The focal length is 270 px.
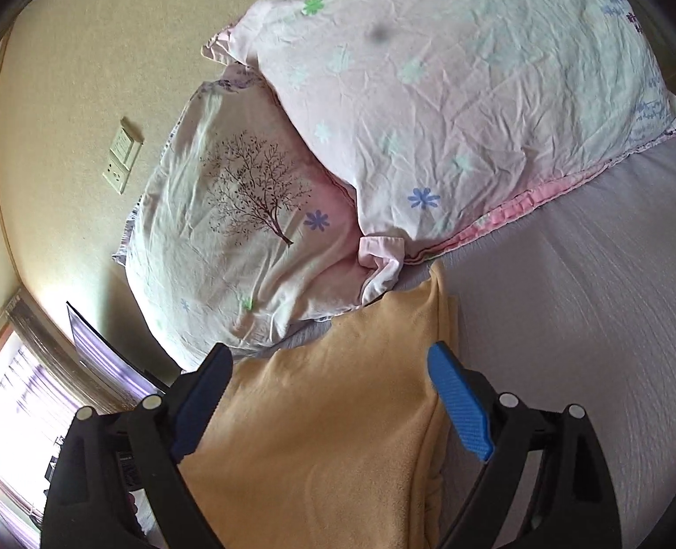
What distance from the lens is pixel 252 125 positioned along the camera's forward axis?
233 millimetres

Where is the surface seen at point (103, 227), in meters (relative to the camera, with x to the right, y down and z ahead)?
(-0.610, -0.127, 0.505)

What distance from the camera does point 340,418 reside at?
0.594 feet

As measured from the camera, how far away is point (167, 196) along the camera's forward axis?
26.4cm

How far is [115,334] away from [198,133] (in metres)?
1.02

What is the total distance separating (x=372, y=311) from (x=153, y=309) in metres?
0.36

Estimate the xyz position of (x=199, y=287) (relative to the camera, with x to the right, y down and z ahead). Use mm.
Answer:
(-169, 15, 302)

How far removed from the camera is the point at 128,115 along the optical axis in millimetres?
310

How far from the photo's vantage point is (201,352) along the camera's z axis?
0.37 metres

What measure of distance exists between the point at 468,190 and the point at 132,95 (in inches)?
20.30

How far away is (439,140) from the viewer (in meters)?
0.16

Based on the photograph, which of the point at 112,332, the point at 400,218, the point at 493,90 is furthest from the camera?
the point at 112,332

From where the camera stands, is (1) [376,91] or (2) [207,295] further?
(2) [207,295]

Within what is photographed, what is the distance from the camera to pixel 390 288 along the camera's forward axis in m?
0.25

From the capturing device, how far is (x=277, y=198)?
254mm

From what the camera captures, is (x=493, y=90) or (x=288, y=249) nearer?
(x=493, y=90)

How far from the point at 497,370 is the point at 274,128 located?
10.86 inches

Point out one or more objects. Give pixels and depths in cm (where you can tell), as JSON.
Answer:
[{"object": "sheet", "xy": [575, 317]}, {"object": "garment", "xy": [332, 427], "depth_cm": 17.9}]
